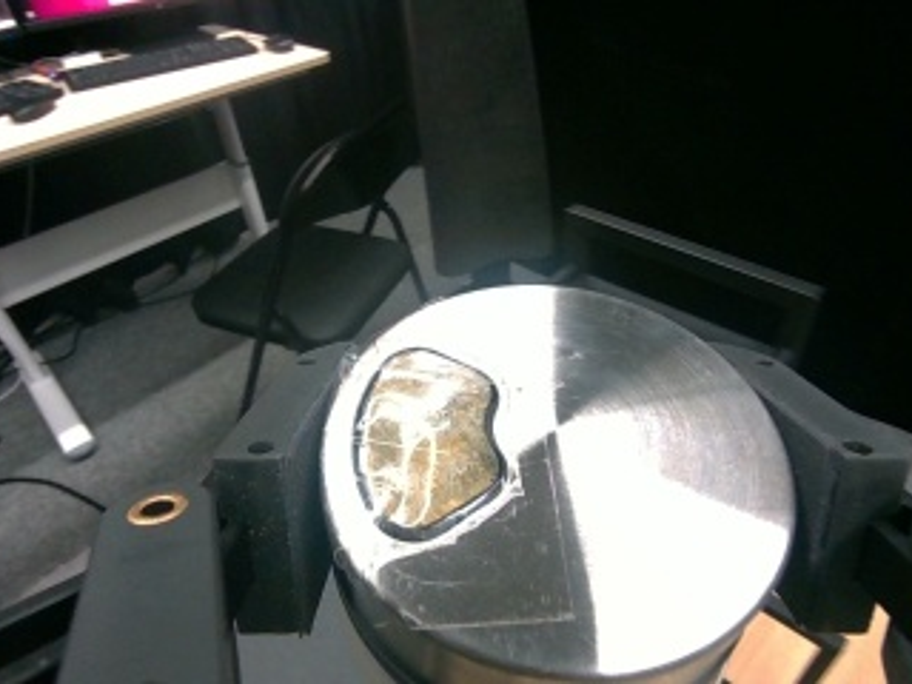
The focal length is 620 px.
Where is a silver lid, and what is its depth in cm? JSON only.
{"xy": [582, 565], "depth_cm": 6.7}
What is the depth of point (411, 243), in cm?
210.3
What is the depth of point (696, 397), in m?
0.08
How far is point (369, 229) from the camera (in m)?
1.50
